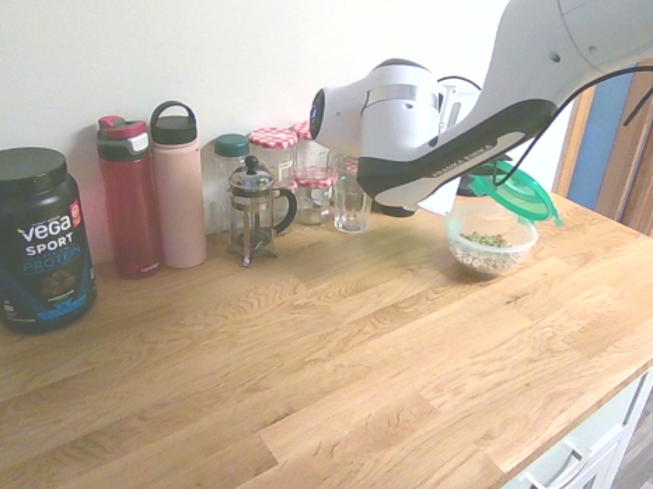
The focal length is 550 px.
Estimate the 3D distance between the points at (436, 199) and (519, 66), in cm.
36.2
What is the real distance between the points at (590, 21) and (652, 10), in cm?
4.4
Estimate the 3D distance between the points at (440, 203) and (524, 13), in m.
0.40
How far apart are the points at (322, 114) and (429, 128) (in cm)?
14.4
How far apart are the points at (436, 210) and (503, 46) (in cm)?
37.0
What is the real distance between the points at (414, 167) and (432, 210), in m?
0.24
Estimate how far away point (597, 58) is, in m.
0.46
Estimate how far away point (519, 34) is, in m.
0.50
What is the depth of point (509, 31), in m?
0.51
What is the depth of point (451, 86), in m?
0.80
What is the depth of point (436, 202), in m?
0.84
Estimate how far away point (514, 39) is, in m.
0.50
